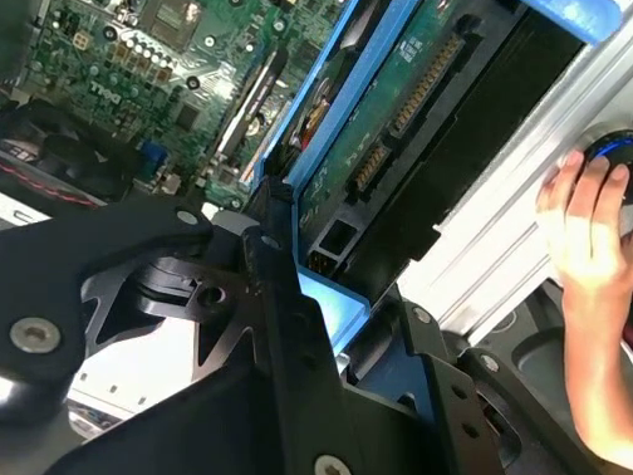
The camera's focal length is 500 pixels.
1. What's the camera's distance to the spot at pixel (422, 407), in m? No need to be exact.
0.09 metres
2. Need depth of the spot at pixel (196, 461) from the camera. Use m. No need to be exact.
0.06 metres
3. Estimate the camera's range to the spot at pixel (190, 223). Use m. No need to be exact.
0.11 metres
4. Camera distance of the spot at pixel (487, 101), in m? No need to be exact.
0.11 metres
